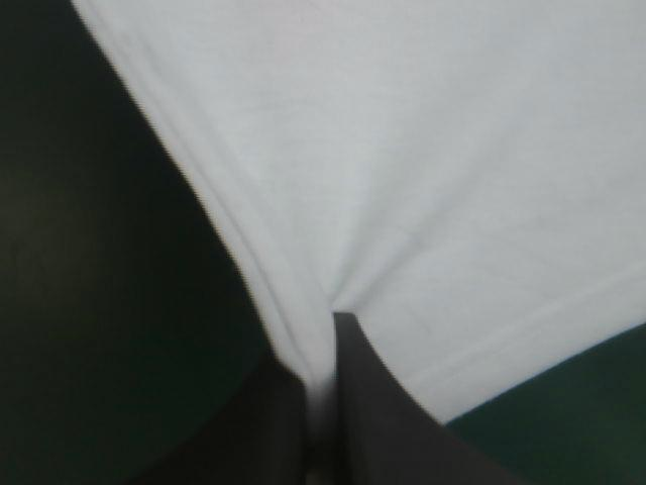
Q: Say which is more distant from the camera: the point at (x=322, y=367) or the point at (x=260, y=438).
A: the point at (x=322, y=367)
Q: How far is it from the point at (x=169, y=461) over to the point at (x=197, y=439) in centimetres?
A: 0.6 cm
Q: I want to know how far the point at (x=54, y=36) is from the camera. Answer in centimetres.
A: 17.0 cm
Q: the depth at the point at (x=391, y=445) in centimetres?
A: 6.7 cm
